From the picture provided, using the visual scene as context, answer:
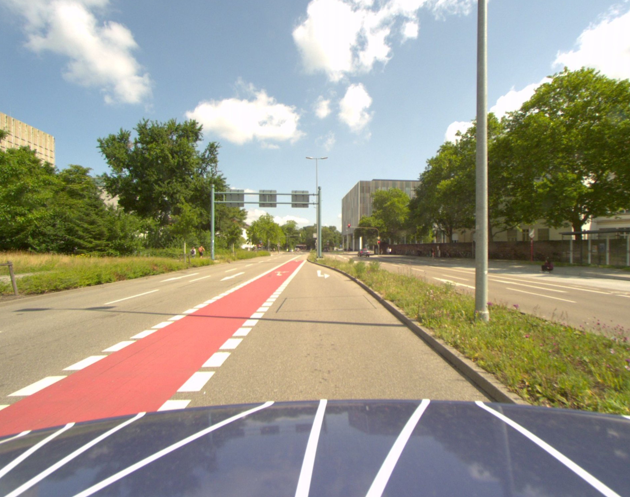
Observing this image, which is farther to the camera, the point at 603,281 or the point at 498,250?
the point at 498,250

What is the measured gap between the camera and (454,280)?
14.8 metres

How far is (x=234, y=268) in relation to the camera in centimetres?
2585

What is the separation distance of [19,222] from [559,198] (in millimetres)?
35636

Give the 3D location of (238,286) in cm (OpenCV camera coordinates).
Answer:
(-340, 171, 1364)

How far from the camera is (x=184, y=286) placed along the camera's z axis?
14359 mm

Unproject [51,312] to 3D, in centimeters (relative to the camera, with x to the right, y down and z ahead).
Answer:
(-756, 184, 896)

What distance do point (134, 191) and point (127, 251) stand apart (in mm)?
8939

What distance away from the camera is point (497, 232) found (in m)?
38.1

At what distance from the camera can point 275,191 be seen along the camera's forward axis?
31084 millimetres

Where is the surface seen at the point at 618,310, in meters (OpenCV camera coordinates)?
(8.10, 1.65, 7.80)

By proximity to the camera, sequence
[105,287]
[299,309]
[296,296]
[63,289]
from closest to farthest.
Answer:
[299,309], [296,296], [63,289], [105,287]

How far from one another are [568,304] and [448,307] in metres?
4.82

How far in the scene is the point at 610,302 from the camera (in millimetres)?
9095

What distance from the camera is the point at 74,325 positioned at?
7289 mm

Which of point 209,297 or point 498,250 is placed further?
point 498,250

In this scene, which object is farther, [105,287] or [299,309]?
[105,287]

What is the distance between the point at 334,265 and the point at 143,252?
2159 centimetres

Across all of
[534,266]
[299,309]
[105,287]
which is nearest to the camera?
[299,309]

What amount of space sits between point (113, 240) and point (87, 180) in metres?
10.6

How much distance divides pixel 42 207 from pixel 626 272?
2874 cm

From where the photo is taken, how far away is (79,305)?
9.93 m

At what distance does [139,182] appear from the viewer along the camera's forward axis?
118ft
